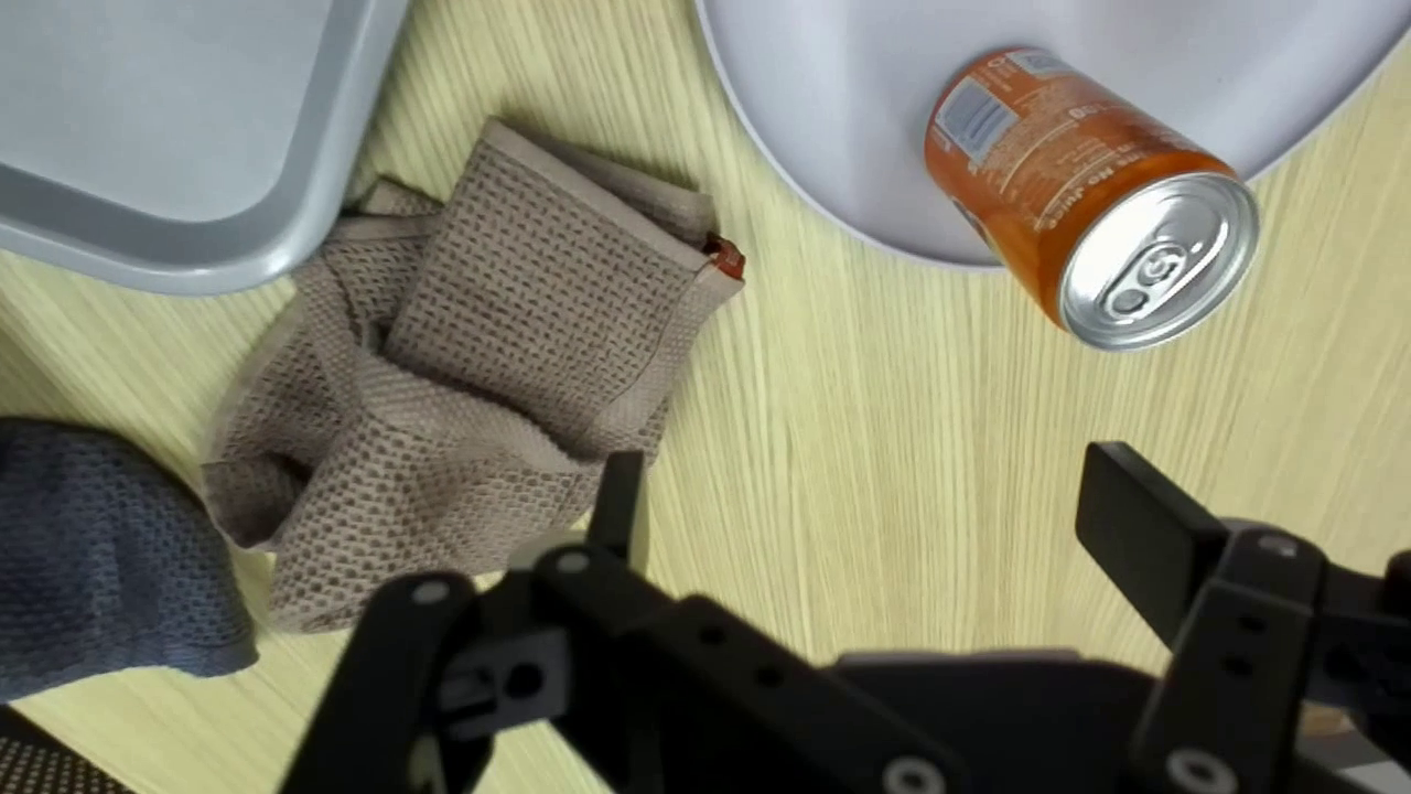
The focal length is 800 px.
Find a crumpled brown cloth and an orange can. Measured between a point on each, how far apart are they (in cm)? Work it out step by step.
Crumpled brown cloth: pixel (530, 299), depth ≈ 26.5 cm
Orange can: pixel (1026, 165), depth ≈ 22.8 cm
Difference in the image plane ≈ 15.3 cm
Depth difference = 26.5 − 22.8 = 3.7 cm
Straight-line distance = √(difference in the image plane² + depth difference²) = √(15.3² + 3.7²) = 15.7 cm
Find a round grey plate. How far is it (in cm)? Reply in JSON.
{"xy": [839, 121], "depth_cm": 27.9}
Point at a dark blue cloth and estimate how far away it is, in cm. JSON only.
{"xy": [104, 550], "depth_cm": 30.7}
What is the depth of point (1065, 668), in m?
0.092
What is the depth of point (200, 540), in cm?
33.2
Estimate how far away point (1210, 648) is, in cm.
8.4
